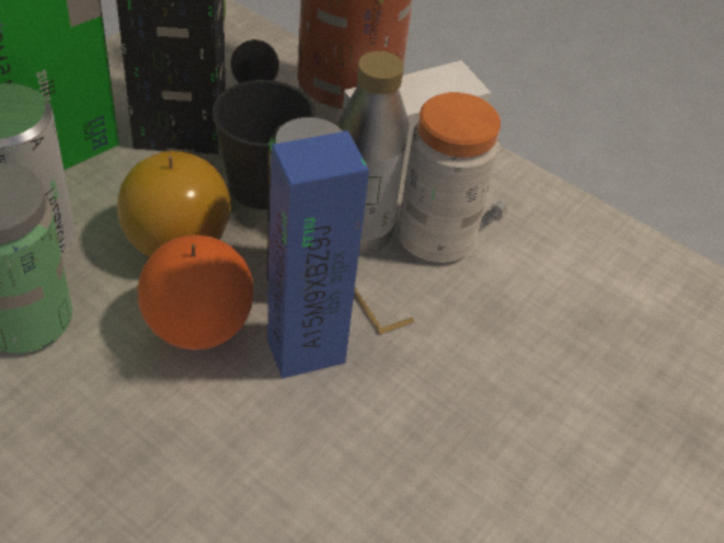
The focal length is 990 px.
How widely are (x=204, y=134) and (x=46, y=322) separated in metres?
0.23

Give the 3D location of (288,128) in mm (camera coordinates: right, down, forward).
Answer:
(-47, -92, 641)

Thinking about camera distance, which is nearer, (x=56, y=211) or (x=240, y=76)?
(x=56, y=211)

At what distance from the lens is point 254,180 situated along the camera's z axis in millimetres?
750

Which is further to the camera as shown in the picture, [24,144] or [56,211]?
[56,211]

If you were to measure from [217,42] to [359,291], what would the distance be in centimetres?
22.1

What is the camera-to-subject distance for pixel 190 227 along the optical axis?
68.7 cm

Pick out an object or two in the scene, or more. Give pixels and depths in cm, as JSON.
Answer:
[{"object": "cup", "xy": [254, 122], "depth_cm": 78.6}, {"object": "box", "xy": [314, 249], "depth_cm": 58.5}]

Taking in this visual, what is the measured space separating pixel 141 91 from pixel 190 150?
0.07 metres

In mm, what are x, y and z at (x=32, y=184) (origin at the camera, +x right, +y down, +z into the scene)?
(-203, -54, 605)

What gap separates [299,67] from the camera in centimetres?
81.6

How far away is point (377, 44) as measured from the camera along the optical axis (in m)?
0.77

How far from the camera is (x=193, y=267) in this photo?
637 millimetres

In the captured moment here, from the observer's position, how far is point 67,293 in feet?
2.19

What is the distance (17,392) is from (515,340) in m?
0.34

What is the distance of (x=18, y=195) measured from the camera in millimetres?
597

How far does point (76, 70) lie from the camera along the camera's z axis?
2.418ft

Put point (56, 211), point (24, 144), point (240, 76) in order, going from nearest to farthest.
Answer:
1. point (24, 144)
2. point (56, 211)
3. point (240, 76)
